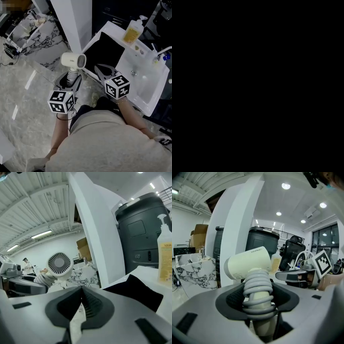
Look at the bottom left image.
From the dryer at (x=59, y=263), how far is the surface at (x=77, y=211)? I need it in m. Digits only.
2.92

need distance the surface at (x=64, y=225) to the surface at (x=30, y=280)
I need it in m. Digits only.
3.73

I want to know how far the dryer at (x=59, y=263) is from the camera. I need it in m. Digits only.
0.14

Could you check which is nearer to the camera, the surface at (x=64, y=225) or the surface at (x=30, y=280)?
surface at (x=30, y=280)

From where this photo was taken, how far away is the surface at (x=127, y=223)? I need it in m. Digits only.
0.44

